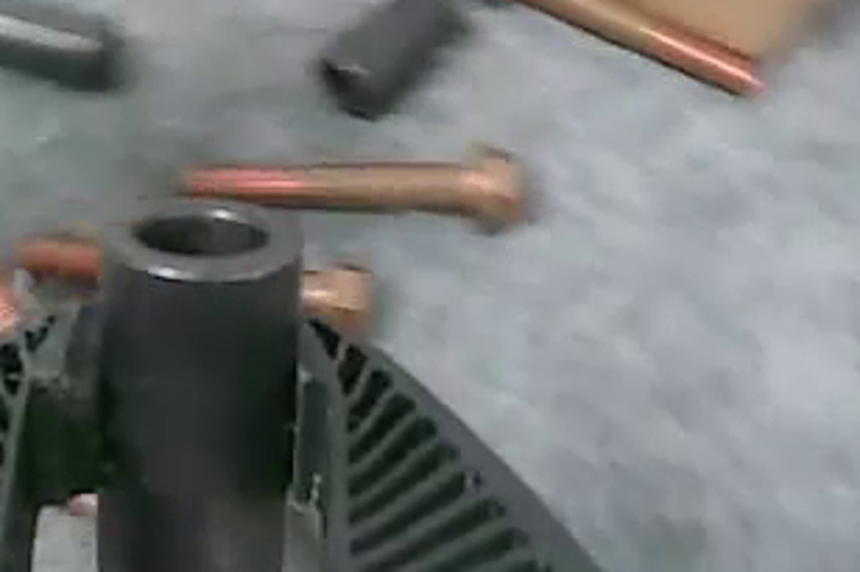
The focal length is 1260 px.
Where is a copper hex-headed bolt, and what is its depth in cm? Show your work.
Position in the image: (490, 191)
Endpoints: (180, 189), (526, 189)
Apparent size = 526 - 180 = 346 px
Real size ~ 7.5 cm
Distance from the camera = focal length * real size / apparent size = 1260 * 7.5 / 346 = 27.3 cm
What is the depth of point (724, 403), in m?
0.259
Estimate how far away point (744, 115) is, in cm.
29.7
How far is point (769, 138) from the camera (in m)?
0.293
